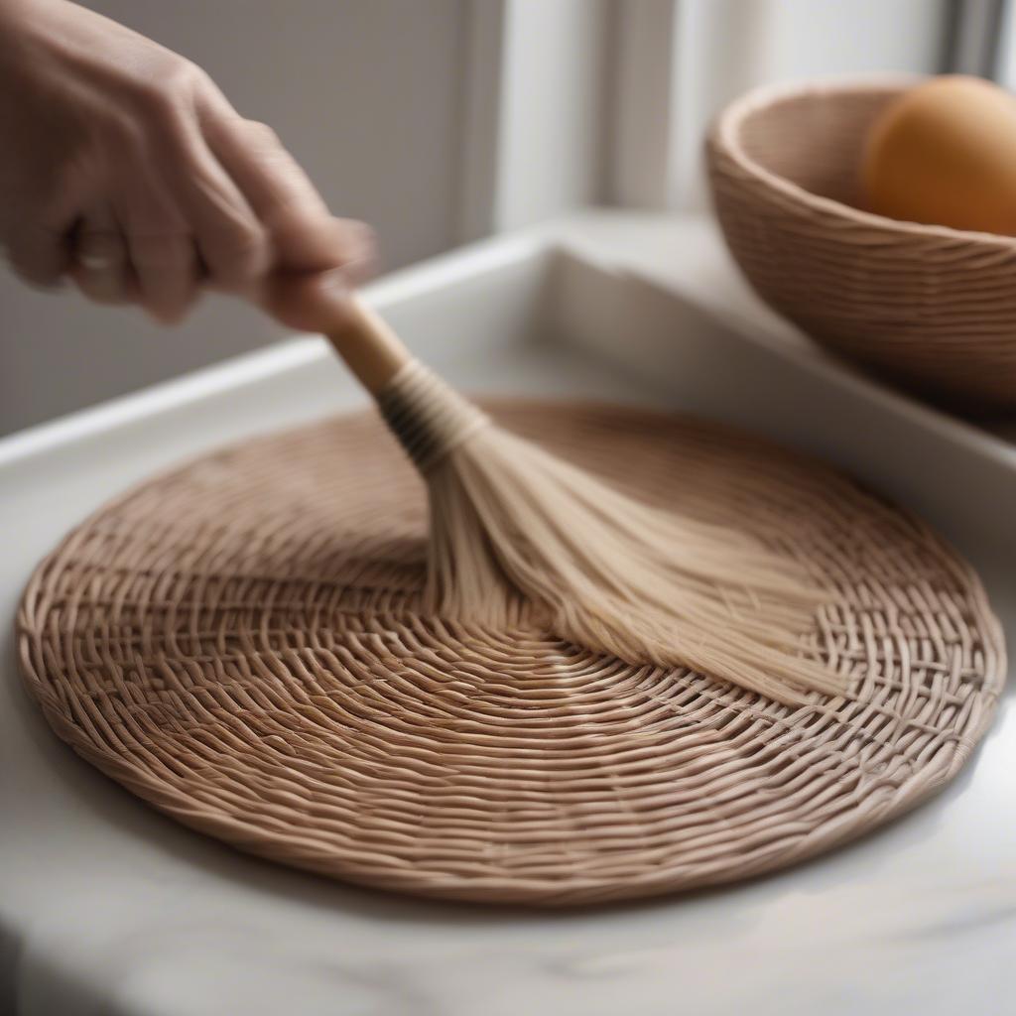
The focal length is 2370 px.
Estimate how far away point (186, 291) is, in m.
0.78
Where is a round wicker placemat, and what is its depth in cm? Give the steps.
Position in the image: (473, 722)
Opposite edges: (26, 644), (992, 701)
Apparent size = √((992 - 26)² + (701 - 644)²) = 968 px
Real size ≈ 32.3 cm
Depth = focal length · real size / apparent size = 2370 · 32.3 / 968 = 79.1 cm
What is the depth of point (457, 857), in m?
0.71
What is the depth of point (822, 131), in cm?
105.7
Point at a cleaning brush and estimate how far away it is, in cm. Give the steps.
Position in the image: (584, 543)
Opposite edges: (328, 335), (840, 693)
Apparent size = √((840 - 328)² + (693 - 335)²) = 625 px
Real size ≈ 22.4 cm
Depth = focal length · real size / apparent size = 2370 · 22.4 / 625 = 84.9 cm
